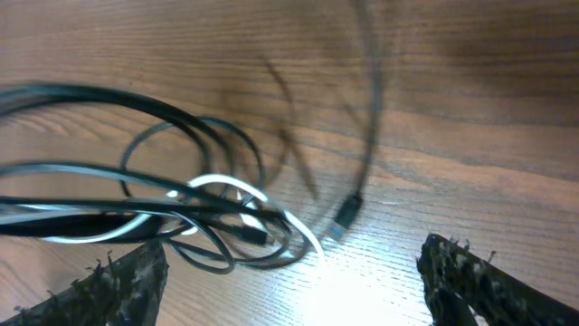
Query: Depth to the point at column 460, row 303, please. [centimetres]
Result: Approximately 6.9 cm.
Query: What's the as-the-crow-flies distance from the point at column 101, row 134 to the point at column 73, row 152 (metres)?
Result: Approximately 0.068 m.
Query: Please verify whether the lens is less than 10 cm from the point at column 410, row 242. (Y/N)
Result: N.
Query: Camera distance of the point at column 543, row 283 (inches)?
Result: Approximately 6.6 in.
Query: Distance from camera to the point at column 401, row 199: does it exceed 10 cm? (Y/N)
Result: Y.
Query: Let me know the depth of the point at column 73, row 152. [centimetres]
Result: Approximately 39.4 cm.
